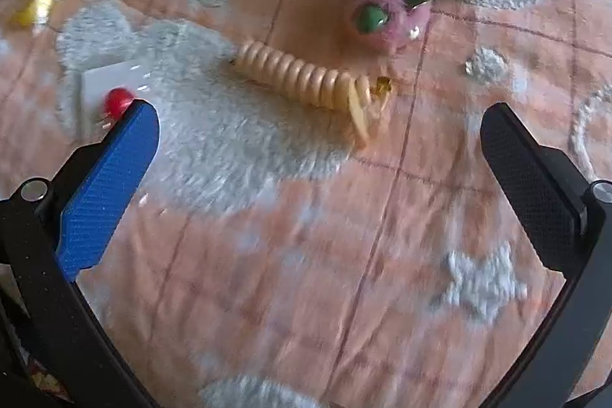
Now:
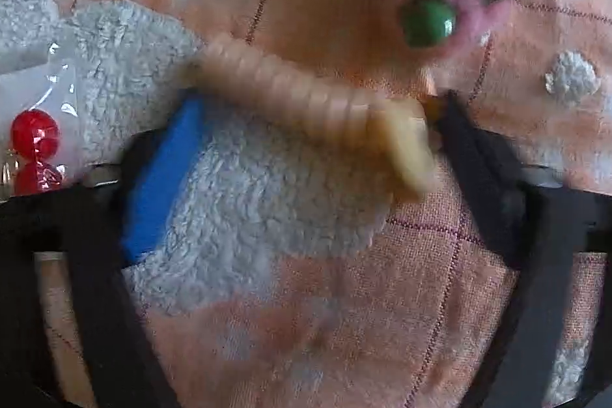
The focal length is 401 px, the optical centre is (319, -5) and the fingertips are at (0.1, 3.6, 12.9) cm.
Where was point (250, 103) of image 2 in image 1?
[265, 82]
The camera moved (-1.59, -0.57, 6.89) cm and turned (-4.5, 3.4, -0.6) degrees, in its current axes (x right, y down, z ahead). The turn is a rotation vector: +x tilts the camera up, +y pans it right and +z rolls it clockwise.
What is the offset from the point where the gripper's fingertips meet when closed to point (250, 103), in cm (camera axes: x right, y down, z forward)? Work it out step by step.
In image 1: (265, 82)
Lens distortion: small
Corrected for the turn = (265, 82) rotated by (4.5, -3.4, 0.6) degrees = (241, 49)
Shift in y = 49 - 103 = -54 px
Pixels from centre = 49 - (-5) = 54 px
Depth = (focal length · move down - pixels from centre · move ahead) / shift = (401 · (-0.57) - 54 · 6.89) / (-54) = (-228.57 - 372.06) / (-54) = -600.63 / (-54) = 11.1 cm
Right of the camera = (x - centre x) · depth / focal length = (250 - 319) · 11.1 / 401 = -1.9 cm
Down from the camera = (y - centre y) · depth / focal length = (103 - (-5)) · 11.1 / 401 = 3.0 cm
From the fingertips = (right, down, depth) - fingertips = (-1.9, 3.0, 11.1) - (0.1, 3.6, 12.9) = (-2.0, -0.6, -1.8) cm
Between the fingers? maybe
